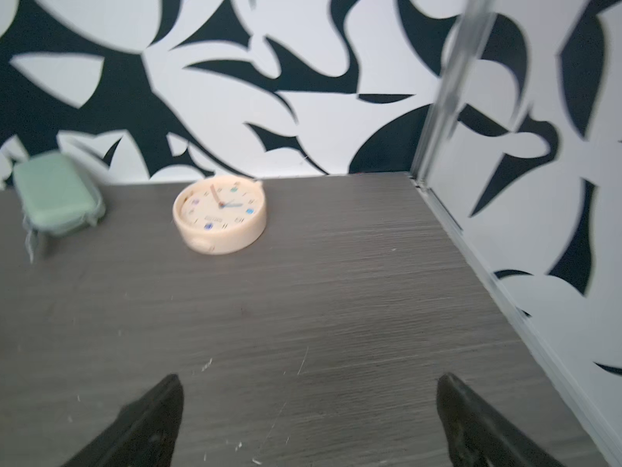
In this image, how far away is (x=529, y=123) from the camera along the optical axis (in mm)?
323

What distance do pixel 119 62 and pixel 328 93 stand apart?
31.5cm

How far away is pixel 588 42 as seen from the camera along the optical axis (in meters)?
0.259

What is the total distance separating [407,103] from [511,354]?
398mm

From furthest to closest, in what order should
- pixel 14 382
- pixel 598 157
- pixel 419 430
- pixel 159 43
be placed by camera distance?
pixel 159 43 > pixel 598 157 > pixel 14 382 > pixel 419 430

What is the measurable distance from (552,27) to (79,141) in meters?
0.682

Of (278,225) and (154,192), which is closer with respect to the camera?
(278,225)

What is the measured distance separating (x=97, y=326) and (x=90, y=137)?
328 mm

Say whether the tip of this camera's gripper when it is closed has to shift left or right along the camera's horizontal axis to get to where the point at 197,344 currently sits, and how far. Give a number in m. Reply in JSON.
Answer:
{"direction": "left", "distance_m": 0.113}

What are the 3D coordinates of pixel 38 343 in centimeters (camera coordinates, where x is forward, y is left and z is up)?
(26.1, 26.8, -10.1)

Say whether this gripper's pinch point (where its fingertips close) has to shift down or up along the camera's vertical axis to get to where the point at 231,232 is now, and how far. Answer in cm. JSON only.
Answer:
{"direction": "up", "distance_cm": 5.2}

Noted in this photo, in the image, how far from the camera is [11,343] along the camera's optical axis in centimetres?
26.0

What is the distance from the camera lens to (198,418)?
0.717ft

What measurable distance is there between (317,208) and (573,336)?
1.133 ft

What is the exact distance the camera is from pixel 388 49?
417 mm

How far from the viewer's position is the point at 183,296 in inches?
11.70

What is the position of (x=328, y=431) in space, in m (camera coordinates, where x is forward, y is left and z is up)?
(0.214, -0.015, -0.152)

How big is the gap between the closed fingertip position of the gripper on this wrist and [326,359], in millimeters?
173

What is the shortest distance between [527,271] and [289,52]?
449mm

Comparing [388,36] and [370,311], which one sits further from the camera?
[388,36]

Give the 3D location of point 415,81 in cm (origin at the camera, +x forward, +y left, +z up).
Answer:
(45.2, -18.3, 24.8)

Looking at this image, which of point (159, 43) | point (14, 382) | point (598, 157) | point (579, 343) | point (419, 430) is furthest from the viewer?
point (159, 43)

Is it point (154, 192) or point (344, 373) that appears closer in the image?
point (344, 373)

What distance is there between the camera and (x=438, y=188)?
49.7 cm

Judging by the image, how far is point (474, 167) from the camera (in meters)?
0.412

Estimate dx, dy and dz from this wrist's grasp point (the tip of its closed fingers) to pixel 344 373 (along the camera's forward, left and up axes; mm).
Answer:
(151, -30, -73)

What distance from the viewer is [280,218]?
15.59 inches
